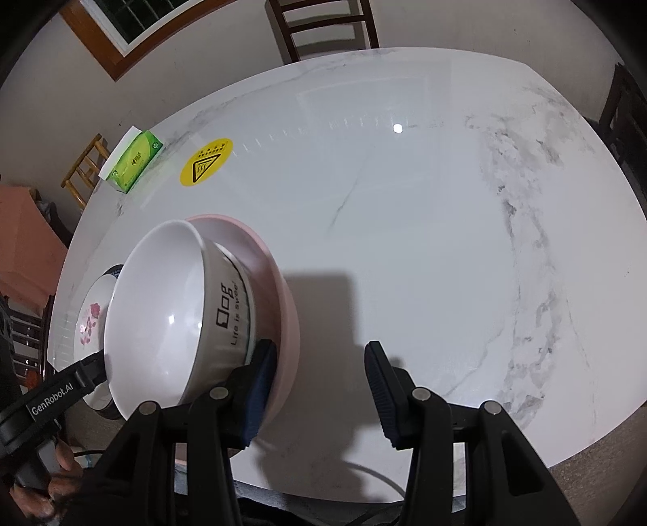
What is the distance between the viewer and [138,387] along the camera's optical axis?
12.2cm

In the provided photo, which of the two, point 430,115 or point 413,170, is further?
point 430,115

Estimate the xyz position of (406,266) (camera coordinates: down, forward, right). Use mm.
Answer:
(-11, 182, 66)

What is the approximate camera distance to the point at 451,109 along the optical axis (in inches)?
9.13

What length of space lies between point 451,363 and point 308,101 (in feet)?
1.239

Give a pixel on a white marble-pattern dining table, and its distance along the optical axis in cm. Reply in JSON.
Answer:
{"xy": [404, 242], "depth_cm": 18.8}

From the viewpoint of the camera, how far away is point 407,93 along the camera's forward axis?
261 mm

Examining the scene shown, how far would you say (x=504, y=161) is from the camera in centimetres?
18.8

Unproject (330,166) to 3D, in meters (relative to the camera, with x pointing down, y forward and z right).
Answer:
(-0.117, 0.238, 0.011)

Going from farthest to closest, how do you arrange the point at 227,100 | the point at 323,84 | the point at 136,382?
the point at 227,100 → the point at 323,84 → the point at 136,382

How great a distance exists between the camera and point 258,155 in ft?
0.917

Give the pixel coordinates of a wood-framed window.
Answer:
[134, 24]

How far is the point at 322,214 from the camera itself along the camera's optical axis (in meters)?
0.218

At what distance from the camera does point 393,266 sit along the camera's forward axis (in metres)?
0.184

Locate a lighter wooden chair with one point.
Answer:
[87,170]

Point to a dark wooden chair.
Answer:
[327,22]

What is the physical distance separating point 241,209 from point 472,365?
0.257m

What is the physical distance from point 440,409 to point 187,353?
0.153m

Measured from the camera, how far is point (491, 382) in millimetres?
134

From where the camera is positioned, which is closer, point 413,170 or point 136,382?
point 136,382

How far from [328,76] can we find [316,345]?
0.434m
